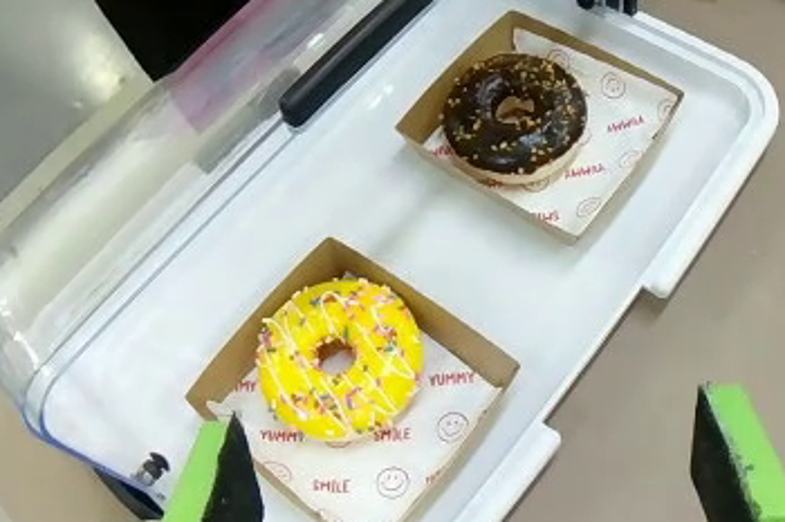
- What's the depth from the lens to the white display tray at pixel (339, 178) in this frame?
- The white display tray at pixel (339, 178) sits about 530 mm away.
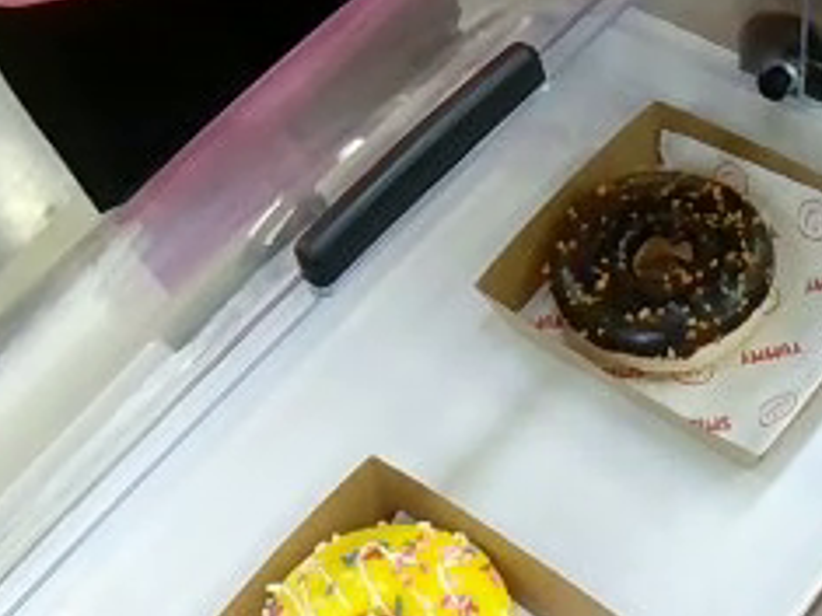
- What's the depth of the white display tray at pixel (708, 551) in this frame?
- The white display tray at pixel (708, 551) sits about 472 mm away.
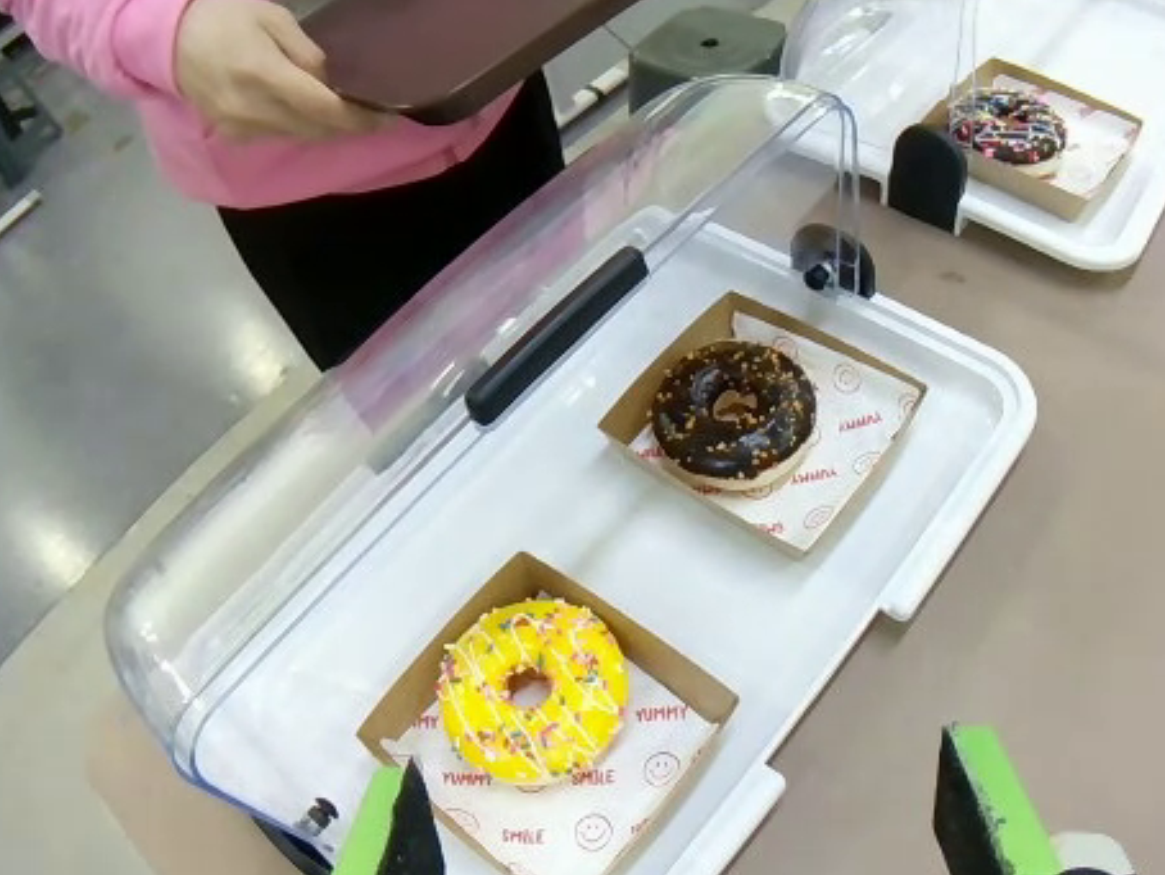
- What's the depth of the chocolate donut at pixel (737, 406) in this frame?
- The chocolate donut at pixel (737, 406) sits about 524 mm away.
